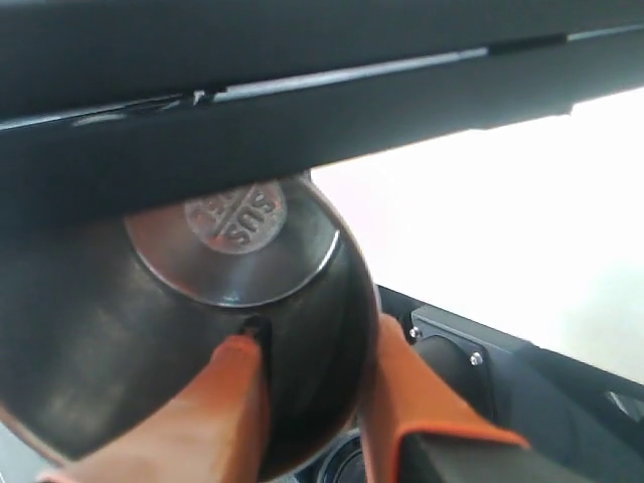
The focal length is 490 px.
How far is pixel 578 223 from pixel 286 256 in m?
0.22

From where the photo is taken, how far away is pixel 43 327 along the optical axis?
0.12m

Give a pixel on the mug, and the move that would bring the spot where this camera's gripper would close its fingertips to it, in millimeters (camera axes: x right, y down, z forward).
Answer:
(235,257), offset (-26, -21, 35)

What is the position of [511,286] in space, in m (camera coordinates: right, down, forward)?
(0.135, 0.045, 0.353)

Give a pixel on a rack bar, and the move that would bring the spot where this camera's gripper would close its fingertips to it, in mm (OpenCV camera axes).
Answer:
[302, 100], offset (-2, -48, -53)

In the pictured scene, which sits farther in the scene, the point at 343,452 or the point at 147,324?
the point at 343,452

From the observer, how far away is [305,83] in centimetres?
6.8

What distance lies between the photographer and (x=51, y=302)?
0.414 ft

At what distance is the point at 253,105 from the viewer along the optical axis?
65mm

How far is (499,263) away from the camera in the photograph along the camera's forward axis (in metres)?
0.36

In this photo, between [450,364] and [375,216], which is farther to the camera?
[375,216]

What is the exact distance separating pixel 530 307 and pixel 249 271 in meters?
0.25

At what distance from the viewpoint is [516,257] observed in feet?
1.13

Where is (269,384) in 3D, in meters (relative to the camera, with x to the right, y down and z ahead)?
(-0.011, 0.035, 0.107)

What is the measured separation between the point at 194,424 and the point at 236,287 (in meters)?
0.09

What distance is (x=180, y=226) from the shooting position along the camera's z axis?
15.2 centimetres

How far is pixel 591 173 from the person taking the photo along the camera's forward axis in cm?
28.1
